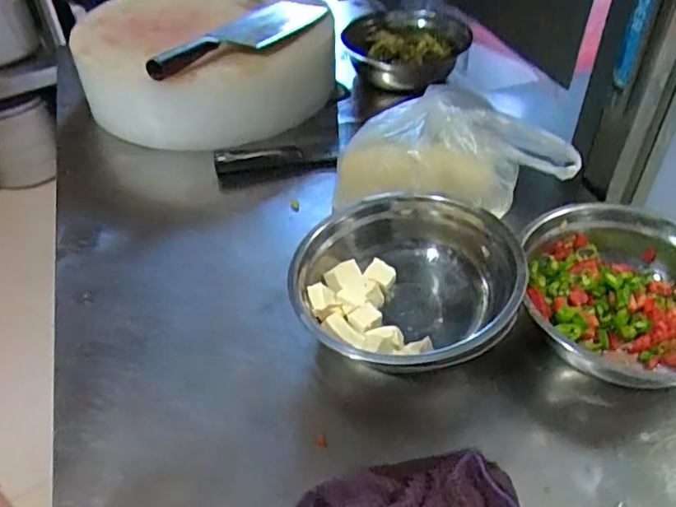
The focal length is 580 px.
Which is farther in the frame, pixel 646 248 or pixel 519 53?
pixel 519 53

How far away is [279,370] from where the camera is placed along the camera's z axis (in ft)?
1.718

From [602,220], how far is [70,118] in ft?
2.511

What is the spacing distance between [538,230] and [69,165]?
65.5cm

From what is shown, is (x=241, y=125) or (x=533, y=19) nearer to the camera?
(x=241, y=125)

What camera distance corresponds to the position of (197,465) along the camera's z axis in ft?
1.527

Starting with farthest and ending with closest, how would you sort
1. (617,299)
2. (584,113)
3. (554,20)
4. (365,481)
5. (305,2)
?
1. (554,20)
2. (305,2)
3. (584,113)
4. (617,299)
5. (365,481)

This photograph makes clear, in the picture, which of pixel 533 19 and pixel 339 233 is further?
pixel 533 19

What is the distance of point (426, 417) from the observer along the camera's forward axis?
503 millimetres

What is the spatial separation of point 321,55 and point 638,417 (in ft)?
1.958

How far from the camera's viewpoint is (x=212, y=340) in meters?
0.559

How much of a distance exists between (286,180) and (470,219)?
278 millimetres

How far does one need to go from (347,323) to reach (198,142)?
378mm

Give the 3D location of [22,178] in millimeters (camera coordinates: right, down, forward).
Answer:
(-1164, -278, 2153)

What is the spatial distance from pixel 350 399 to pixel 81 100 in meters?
0.636

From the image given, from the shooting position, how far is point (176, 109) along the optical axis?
74.9cm

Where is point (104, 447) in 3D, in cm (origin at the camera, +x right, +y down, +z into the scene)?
(-19.1, 15.9, 47.7)

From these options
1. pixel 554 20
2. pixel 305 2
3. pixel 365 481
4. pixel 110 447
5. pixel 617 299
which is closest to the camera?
pixel 365 481

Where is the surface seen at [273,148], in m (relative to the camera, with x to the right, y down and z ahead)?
(-0.081, -0.133, 0.736)

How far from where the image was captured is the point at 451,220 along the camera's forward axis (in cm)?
56.8

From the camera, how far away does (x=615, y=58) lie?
24.13 inches

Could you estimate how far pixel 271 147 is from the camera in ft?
2.428

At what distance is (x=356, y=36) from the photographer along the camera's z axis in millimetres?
934
